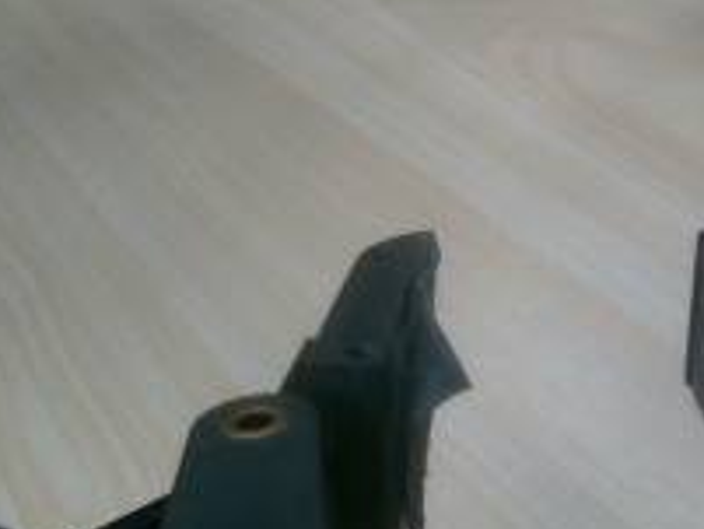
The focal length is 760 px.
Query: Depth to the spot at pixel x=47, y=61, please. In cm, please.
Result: Approximately 36.1 cm.
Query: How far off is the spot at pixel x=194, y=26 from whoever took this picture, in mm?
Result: Approximately 338 mm.
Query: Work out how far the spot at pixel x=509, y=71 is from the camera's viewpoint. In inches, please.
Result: Approximately 9.8 in.
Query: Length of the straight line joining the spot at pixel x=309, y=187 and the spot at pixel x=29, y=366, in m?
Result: Approximately 0.097 m.
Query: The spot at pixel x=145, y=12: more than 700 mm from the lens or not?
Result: No.
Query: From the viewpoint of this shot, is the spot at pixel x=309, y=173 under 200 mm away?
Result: No.
